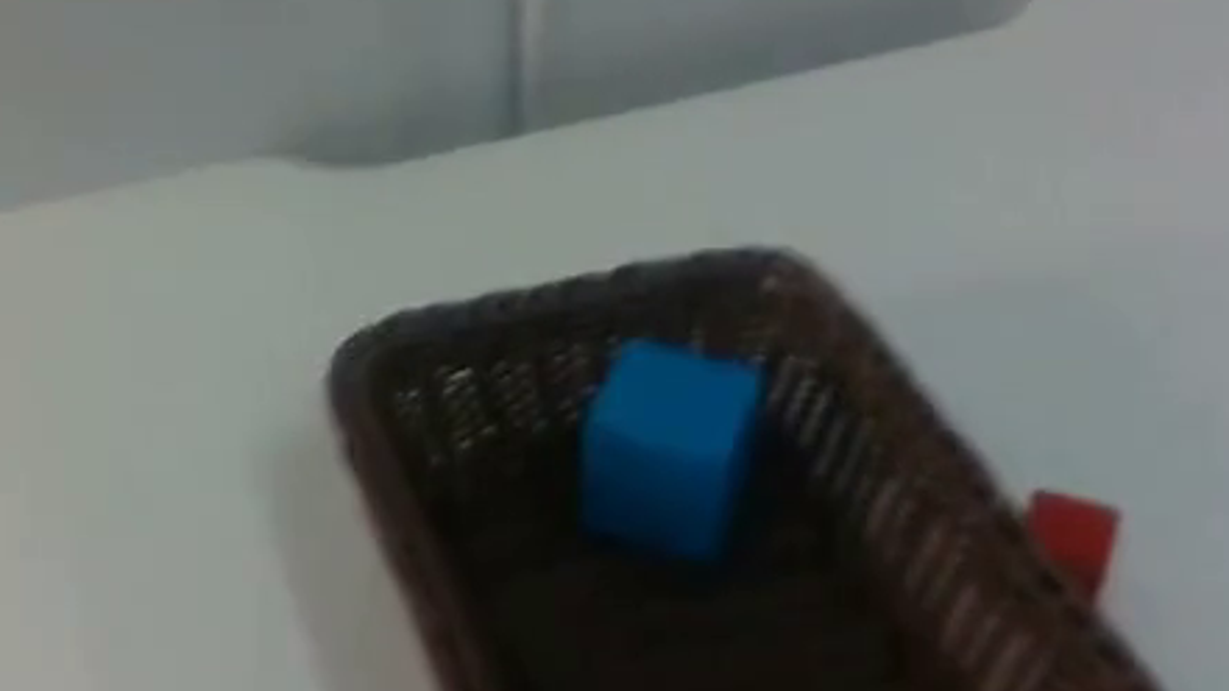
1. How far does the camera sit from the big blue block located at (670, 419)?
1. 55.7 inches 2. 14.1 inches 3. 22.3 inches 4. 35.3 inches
3. 22.3 inches
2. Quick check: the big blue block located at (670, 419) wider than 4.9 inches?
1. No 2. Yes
1. No
